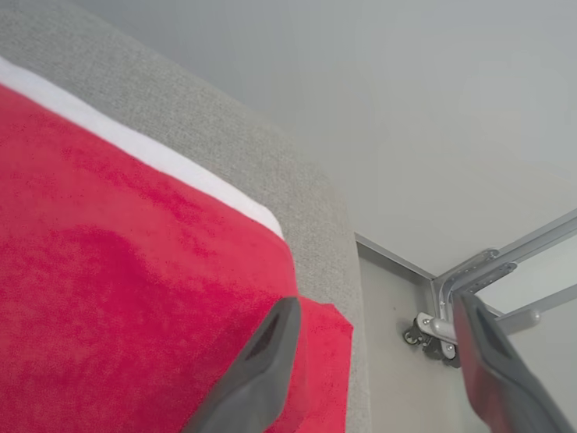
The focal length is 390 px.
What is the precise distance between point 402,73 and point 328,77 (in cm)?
9.9

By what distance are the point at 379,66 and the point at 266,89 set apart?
0.157 metres

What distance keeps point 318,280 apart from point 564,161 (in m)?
0.539

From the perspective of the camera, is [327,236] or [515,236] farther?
[515,236]

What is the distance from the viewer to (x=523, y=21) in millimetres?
452

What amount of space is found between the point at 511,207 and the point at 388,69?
346mm

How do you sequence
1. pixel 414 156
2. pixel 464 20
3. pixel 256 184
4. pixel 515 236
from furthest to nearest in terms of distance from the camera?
pixel 515 236, pixel 414 156, pixel 464 20, pixel 256 184

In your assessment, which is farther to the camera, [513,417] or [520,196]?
[520,196]

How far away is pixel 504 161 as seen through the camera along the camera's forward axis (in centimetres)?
59.0

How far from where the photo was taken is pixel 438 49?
49.3 cm

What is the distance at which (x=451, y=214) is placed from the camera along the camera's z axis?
68.5 centimetres

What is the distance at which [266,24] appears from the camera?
0.514 meters

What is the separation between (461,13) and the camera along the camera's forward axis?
18.11 inches

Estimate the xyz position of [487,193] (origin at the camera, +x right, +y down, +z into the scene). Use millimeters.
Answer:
(349, -45, 640)

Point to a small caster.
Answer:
[419, 338]

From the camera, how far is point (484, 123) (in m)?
0.550

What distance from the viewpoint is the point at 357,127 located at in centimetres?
59.2

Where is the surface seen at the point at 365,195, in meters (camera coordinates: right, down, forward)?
(0.135, -0.038, 0.685)
